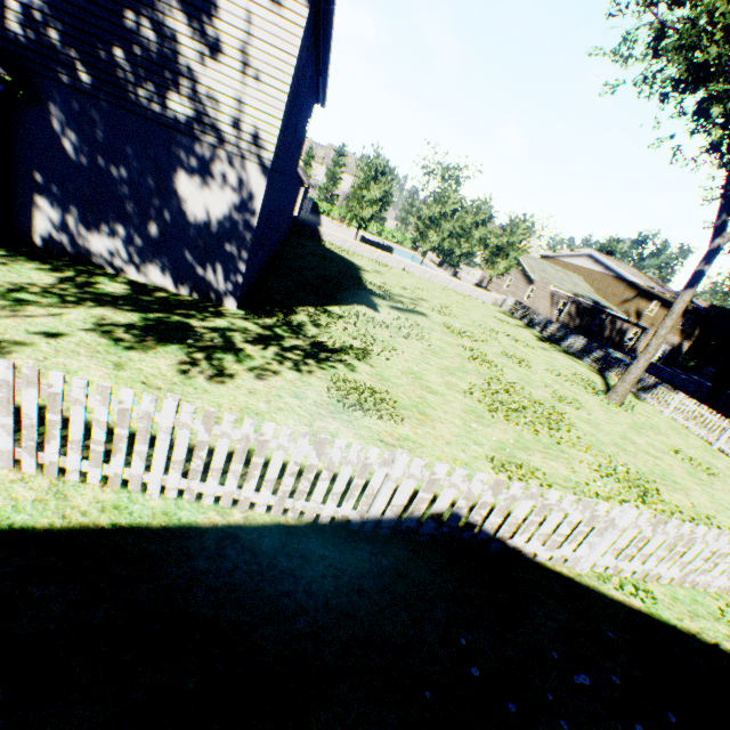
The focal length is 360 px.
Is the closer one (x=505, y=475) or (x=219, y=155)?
(x=505, y=475)

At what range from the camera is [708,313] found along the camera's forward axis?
4009 centimetres

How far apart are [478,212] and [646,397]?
28513 mm

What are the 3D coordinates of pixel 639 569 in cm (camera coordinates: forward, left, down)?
(566, -425, 317)

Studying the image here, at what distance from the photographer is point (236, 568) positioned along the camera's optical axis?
362cm

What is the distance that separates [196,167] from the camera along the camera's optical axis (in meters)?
8.17

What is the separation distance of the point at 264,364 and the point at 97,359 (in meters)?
2.81

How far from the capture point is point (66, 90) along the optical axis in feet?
24.1

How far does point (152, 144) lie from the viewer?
7.90m

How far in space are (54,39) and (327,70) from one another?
7043mm

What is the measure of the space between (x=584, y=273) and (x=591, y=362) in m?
30.3

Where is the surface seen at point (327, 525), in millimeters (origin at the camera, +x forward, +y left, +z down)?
(4535, 461, 1991)

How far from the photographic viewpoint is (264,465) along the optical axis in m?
5.03

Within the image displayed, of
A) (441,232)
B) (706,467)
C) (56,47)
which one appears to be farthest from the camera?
(441,232)

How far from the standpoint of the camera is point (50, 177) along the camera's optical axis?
7.95 metres

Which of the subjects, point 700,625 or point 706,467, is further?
point 706,467

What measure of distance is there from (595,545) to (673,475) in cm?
798

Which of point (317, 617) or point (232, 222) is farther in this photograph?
point (232, 222)

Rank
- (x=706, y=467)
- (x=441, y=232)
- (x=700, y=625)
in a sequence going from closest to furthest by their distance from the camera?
(x=700, y=625) < (x=706, y=467) < (x=441, y=232)

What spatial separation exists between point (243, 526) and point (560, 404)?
12.2 metres

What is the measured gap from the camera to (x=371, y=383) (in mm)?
8688

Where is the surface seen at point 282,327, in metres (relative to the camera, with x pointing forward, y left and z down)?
(9.76, 2.21, -0.99)

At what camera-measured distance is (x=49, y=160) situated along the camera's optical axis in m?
7.82
